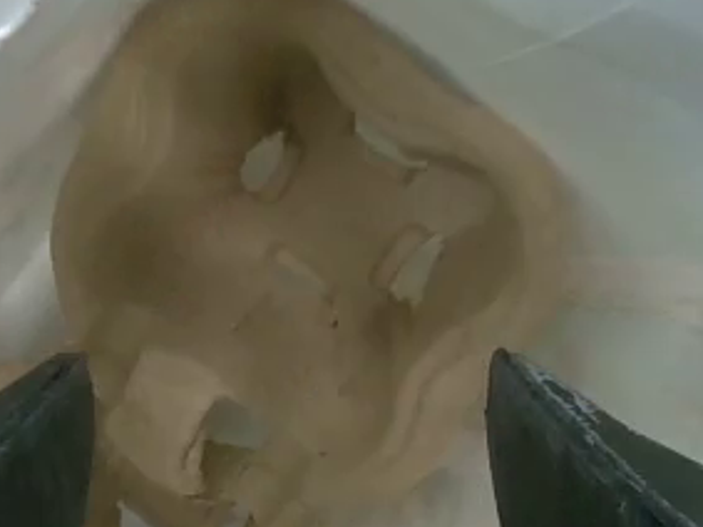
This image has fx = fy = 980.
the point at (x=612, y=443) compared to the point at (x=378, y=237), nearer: the point at (x=612, y=443)
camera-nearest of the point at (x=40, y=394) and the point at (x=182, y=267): the point at (x=40, y=394)
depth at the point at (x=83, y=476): 5.4 in
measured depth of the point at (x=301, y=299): 9.2 in
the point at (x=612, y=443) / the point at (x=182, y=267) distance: 5.5 in
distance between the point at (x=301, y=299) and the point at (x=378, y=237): 0.9 in
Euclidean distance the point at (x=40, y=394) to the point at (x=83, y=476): 0.8 in
